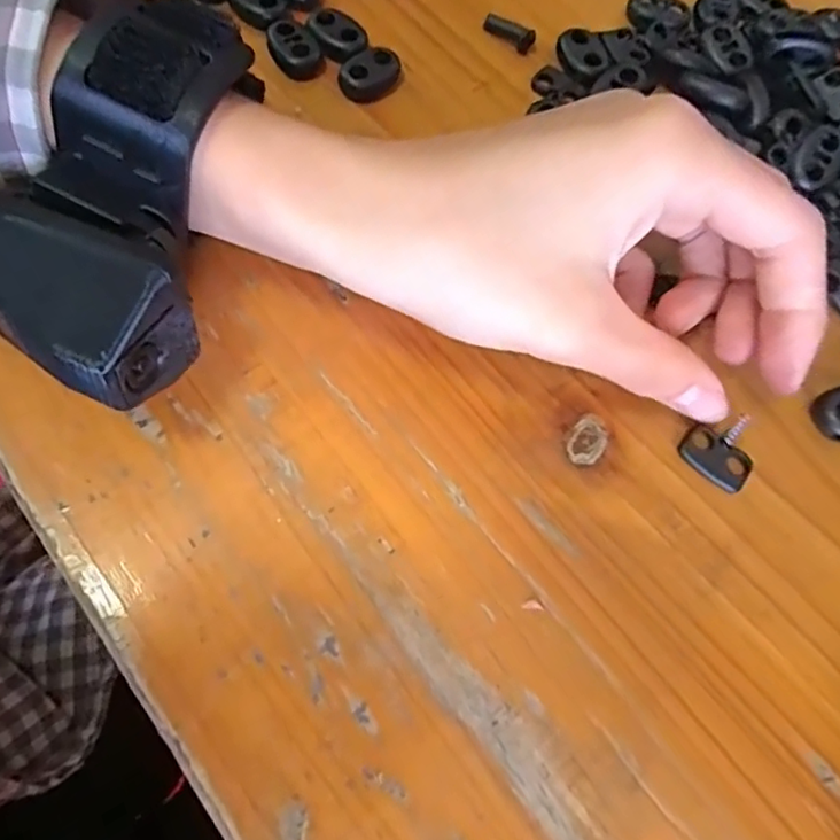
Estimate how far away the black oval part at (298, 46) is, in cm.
22.5
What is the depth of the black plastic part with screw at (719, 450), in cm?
18.1
